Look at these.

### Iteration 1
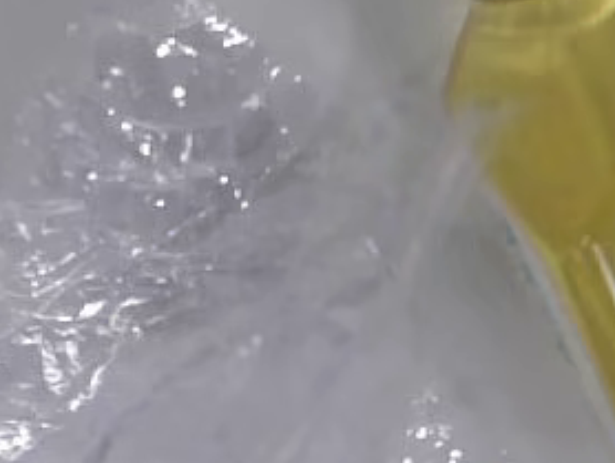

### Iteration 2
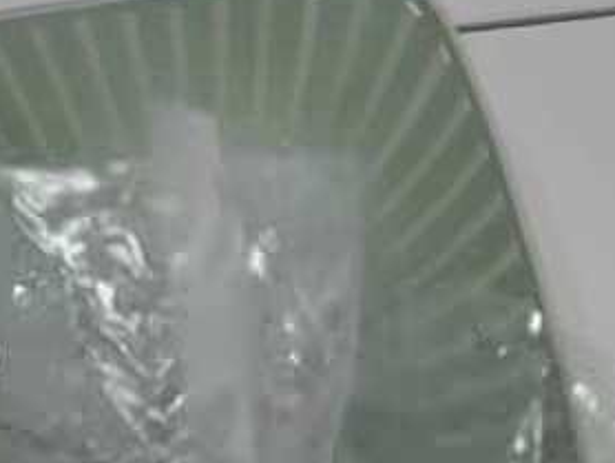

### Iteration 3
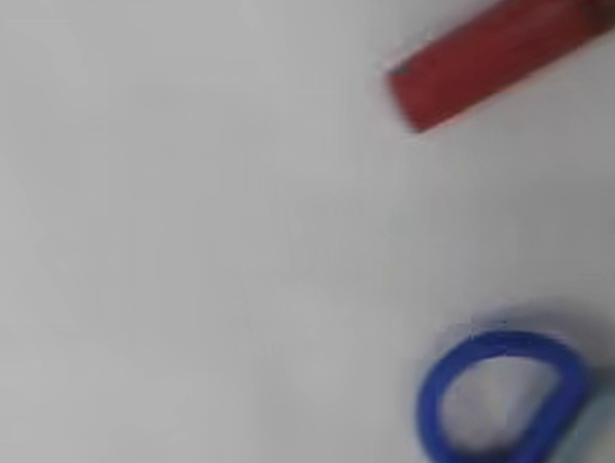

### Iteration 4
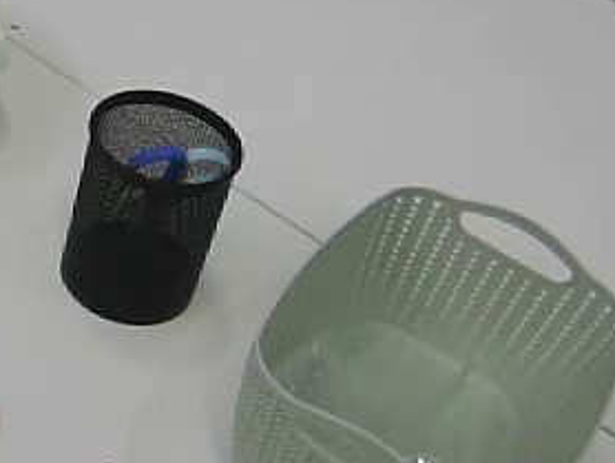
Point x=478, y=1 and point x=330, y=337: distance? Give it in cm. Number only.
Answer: 53.6
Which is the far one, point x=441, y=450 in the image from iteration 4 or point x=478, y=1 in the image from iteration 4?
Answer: point x=478, y=1 in the image from iteration 4
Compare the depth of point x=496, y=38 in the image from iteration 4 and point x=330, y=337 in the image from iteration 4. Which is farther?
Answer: point x=496, y=38 in the image from iteration 4
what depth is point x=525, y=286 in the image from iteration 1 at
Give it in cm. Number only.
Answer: 20.3
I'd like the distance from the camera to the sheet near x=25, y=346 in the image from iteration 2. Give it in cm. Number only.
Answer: 26.9
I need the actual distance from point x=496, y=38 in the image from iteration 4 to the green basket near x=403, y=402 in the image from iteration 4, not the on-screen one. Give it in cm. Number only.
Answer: 48.5
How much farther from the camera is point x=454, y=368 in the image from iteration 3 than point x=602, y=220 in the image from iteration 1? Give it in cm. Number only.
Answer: 7.2
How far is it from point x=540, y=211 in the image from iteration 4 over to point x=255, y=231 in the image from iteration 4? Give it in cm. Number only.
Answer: 23.4
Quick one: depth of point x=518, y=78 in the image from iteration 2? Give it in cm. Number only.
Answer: 32.5
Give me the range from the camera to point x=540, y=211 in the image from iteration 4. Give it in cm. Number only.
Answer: 81.2
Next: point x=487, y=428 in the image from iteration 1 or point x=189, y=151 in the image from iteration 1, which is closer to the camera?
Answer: point x=189, y=151 in the image from iteration 1
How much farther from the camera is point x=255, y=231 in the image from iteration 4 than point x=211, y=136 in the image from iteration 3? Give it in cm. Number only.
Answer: 48.9
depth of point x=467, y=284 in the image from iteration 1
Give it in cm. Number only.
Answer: 20.2
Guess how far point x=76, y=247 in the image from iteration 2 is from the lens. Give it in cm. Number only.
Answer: 27.7
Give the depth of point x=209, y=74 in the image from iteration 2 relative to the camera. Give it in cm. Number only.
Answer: 27.8
